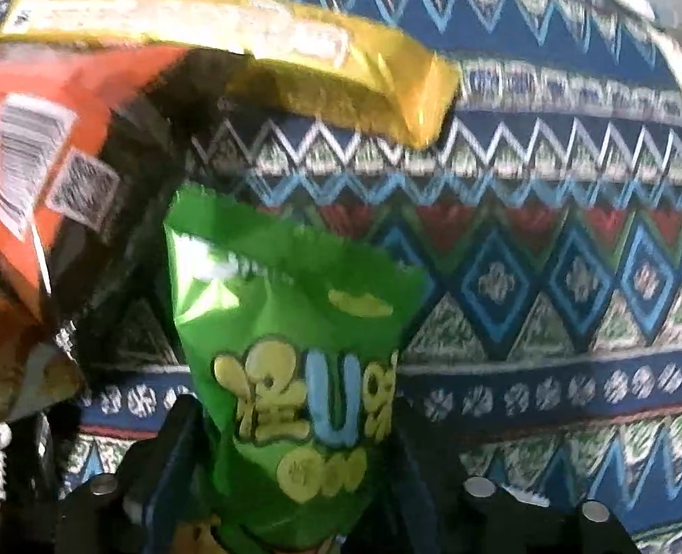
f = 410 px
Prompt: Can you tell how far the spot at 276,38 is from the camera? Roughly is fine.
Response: 123 mm.

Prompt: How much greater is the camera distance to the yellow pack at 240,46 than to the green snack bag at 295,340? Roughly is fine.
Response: 35 mm.

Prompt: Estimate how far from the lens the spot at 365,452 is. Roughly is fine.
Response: 94 mm.

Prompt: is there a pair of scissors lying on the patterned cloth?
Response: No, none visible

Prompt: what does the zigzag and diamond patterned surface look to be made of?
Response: Woven or printed fabric

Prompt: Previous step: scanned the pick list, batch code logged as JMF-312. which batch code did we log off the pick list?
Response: The logged batch code was JMF-312.

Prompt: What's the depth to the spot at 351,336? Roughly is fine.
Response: 92 mm.

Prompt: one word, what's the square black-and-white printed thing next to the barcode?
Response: QR-code

